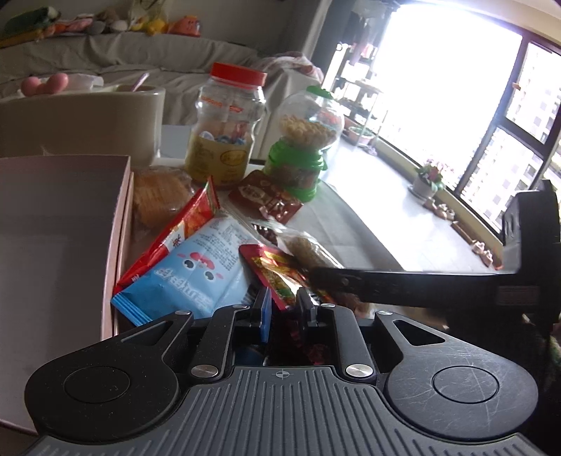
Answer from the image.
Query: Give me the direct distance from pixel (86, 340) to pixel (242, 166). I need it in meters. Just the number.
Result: 0.257
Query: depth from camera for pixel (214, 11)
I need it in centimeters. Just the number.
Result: 141.4
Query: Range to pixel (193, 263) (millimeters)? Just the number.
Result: 155
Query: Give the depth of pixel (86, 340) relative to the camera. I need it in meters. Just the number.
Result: 0.126
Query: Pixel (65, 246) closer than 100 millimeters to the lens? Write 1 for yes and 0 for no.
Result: 0
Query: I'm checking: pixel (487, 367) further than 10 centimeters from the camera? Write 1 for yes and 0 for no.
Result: 0
